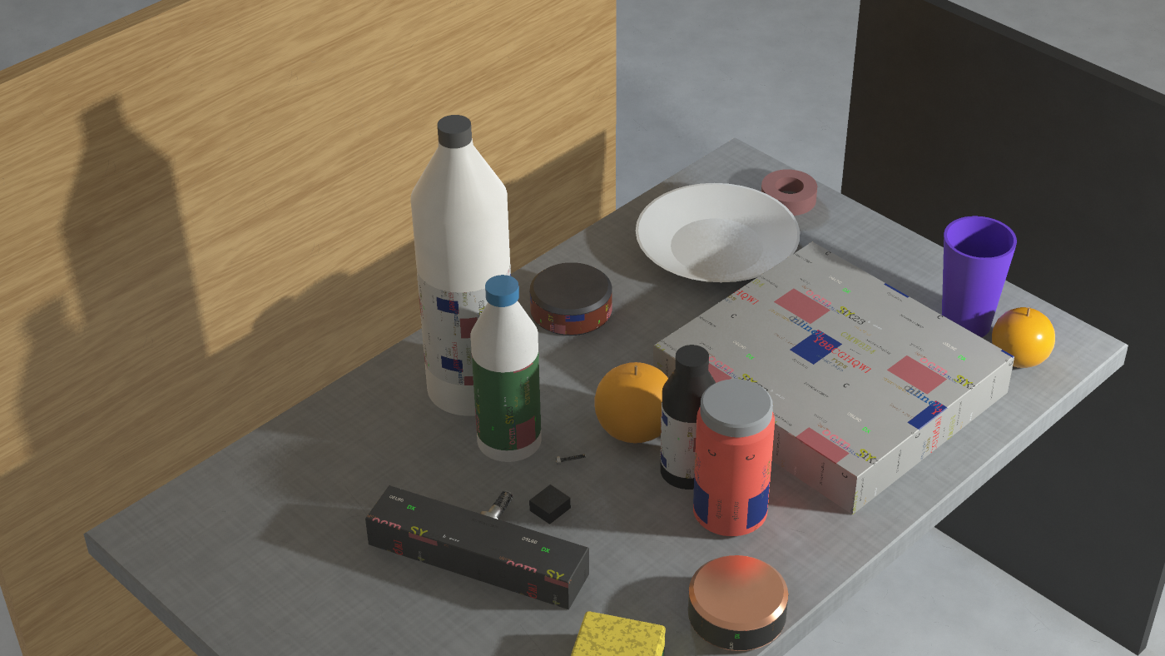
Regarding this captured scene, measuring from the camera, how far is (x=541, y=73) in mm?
2155

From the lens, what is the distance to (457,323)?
169.8 centimetres

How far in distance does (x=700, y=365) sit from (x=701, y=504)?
0.422ft

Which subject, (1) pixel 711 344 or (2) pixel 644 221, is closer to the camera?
(1) pixel 711 344

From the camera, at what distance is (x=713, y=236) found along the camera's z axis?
1.98 m

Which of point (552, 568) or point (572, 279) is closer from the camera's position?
point (552, 568)

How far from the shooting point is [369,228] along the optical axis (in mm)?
2063

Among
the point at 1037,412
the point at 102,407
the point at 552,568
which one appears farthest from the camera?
the point at 102,407

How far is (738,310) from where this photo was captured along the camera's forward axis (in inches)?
71.47

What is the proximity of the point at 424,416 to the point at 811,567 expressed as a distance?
41.0cm

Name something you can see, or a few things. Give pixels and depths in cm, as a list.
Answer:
- can (571, 299): 185.4 cm
- box (846, 370): 174.5 cm

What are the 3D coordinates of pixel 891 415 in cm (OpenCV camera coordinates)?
(28.9, 8.2, 169.6)

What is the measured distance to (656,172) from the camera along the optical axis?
10.697 feet

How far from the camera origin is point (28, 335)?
177.6 centimetres

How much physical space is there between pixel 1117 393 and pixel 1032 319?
0.48 m

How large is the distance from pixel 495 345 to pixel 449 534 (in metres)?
0.17

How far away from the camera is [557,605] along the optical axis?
62.41 inches

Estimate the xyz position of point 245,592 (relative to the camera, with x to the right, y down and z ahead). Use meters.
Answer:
(-0.297, 0.233, 1.602)
